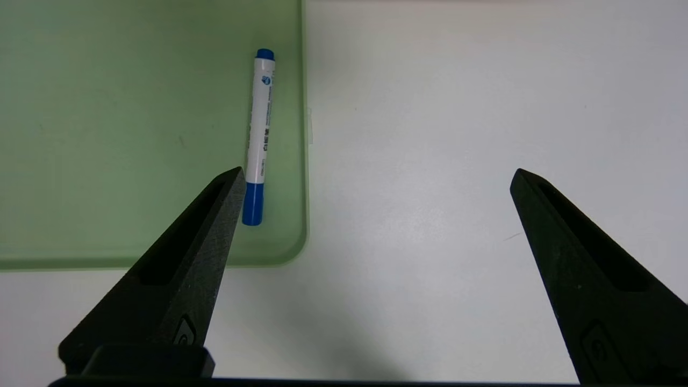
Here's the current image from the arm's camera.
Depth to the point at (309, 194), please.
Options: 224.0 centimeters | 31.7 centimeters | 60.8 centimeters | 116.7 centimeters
31.7 centimeters
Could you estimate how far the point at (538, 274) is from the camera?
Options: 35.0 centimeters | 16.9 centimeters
35.0 centimeters
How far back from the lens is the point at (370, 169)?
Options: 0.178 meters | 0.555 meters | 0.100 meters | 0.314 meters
0.314 meters
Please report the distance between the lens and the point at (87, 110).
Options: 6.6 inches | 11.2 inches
11.2 inches
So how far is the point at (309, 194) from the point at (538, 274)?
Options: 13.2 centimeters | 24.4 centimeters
24.4 centimeters
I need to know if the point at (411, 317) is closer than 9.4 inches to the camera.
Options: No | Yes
No
